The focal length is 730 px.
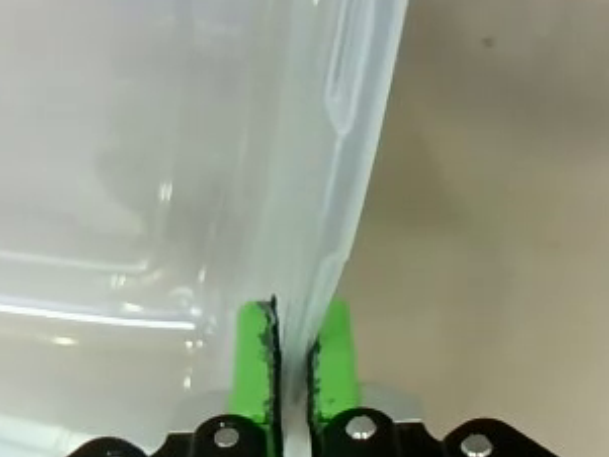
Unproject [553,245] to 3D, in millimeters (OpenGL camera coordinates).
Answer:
(86, -7, -243)

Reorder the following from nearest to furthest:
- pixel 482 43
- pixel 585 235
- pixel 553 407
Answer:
pixel 482 43 < pixel 585 235 < pixel 553 407

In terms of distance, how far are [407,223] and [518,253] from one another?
1.64 inches

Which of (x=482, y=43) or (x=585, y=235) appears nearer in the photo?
(x=482, y=43)

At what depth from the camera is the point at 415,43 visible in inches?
8.27

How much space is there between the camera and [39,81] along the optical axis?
0.659ft

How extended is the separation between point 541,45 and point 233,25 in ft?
0.306

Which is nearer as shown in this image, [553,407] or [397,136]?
[397,136]

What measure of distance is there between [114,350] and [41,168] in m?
0.069

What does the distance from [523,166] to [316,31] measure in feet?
0.269

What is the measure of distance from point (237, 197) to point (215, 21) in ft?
0.175

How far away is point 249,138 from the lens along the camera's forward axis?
21.1 cm

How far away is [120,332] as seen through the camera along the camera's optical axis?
0.788 ft

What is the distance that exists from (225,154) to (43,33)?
0.209ft

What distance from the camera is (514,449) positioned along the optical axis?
0.342 ft

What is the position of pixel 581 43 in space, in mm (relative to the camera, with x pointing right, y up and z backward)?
(86, 56, -211)

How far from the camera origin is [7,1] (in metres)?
0.189

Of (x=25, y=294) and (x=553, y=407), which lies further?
(x=553, y=407)

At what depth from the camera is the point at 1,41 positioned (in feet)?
0.638

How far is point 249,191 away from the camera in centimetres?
21.9

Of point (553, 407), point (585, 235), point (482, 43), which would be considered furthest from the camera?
point (553, 407)

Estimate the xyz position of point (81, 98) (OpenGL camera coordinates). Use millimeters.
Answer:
(-64, 37, -204)

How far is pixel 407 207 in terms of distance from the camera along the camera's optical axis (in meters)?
0.234
